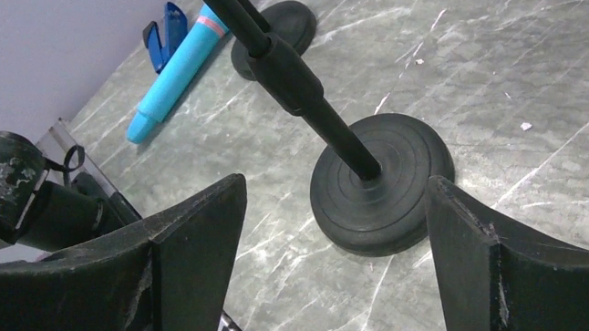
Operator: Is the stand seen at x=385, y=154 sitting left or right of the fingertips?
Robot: For the stand seen at x=385, y=154, it's right.
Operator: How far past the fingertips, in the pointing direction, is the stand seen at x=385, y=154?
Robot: That'd be 9.3 centimetres.
